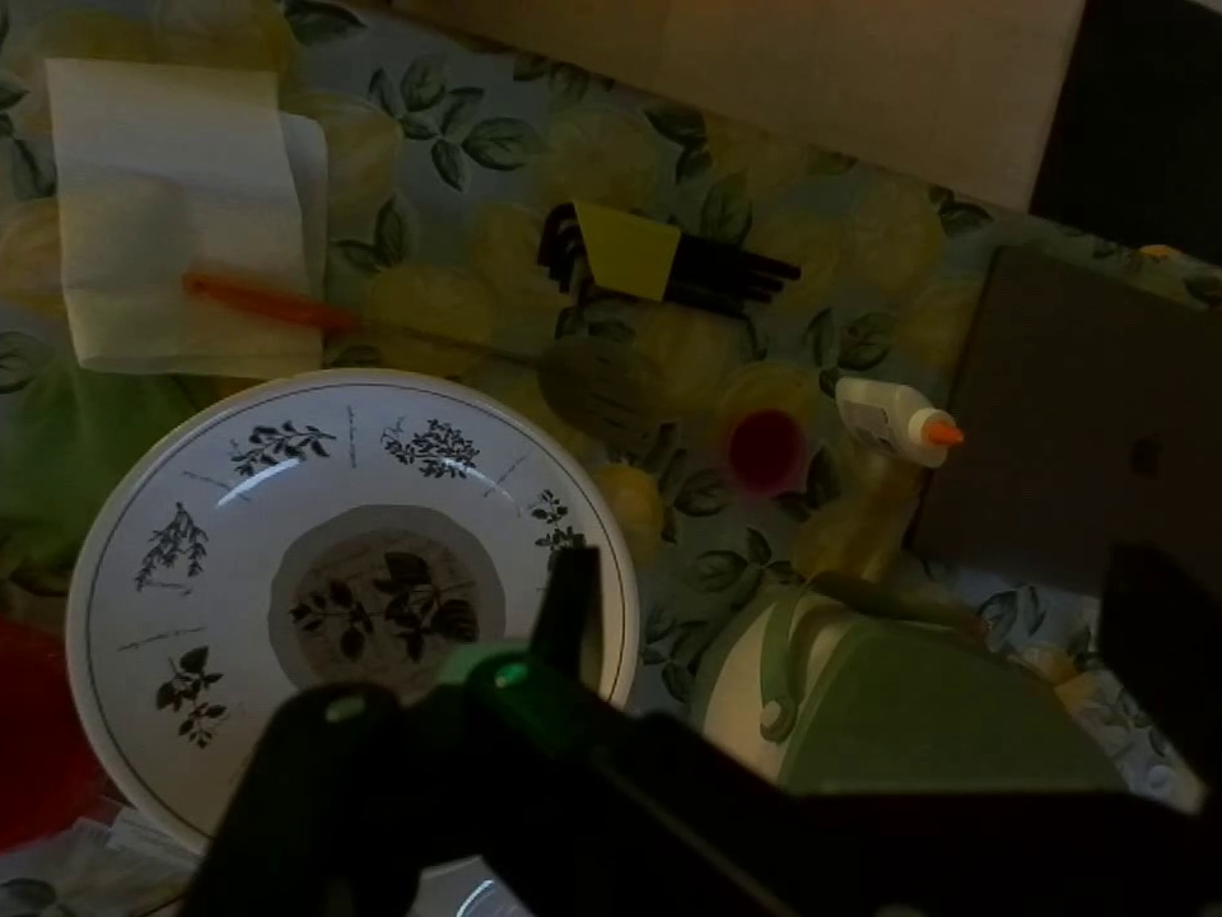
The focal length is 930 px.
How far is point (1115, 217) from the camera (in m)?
1.64
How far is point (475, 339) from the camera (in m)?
0.62
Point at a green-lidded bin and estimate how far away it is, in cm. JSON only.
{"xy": [942, 713], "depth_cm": 50.8}
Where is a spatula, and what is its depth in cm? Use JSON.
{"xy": [269, 305], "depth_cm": 57.8}
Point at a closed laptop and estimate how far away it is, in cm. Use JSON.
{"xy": [1136, 433], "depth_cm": 77.4}
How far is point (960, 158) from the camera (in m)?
1.55
